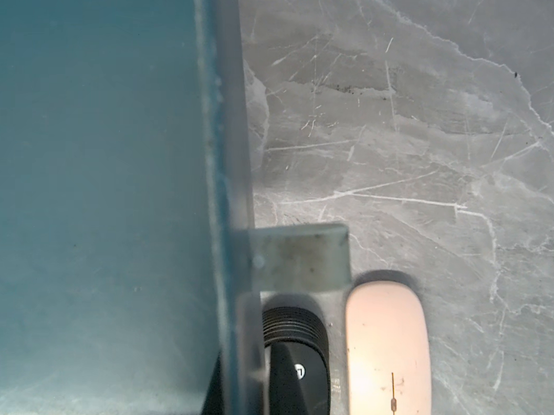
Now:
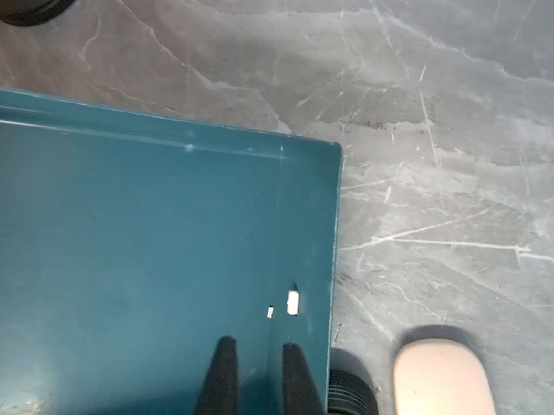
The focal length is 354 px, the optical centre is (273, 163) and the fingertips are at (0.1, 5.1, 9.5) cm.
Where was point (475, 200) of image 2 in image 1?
[425, 163]
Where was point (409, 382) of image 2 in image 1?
[359, 316]
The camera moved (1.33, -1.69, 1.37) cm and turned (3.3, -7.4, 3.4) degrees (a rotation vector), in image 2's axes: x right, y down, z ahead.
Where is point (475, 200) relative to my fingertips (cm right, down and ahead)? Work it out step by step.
In image 1: (425, 163)
Lens distortion: small, but non-square pixels can throw off triangulation
Depth ~ 23.8 cm
Right of the camera ~ 13.6 cm
Down from the camera ~ 2.3 cm
Offset = (right, down, depth) - fingertips = (13.6, 2.3, 23.8) - (0.1, 5.1, 9.5) = (13.5, -2.8, 14.3) cm
Is that point where the fingertips would close? no
